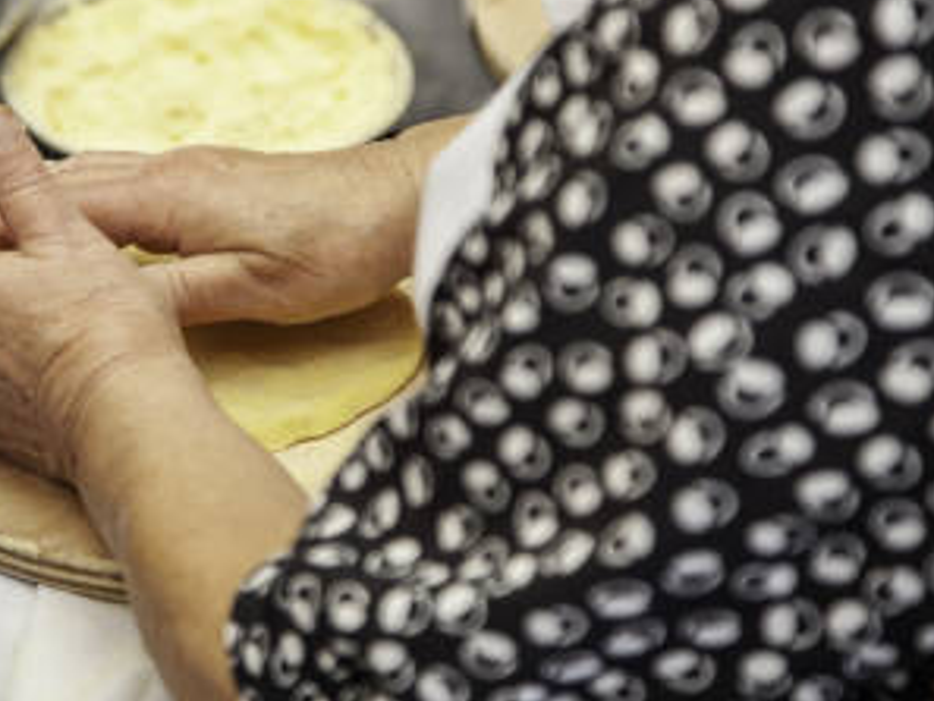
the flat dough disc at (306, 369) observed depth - 48.8 in
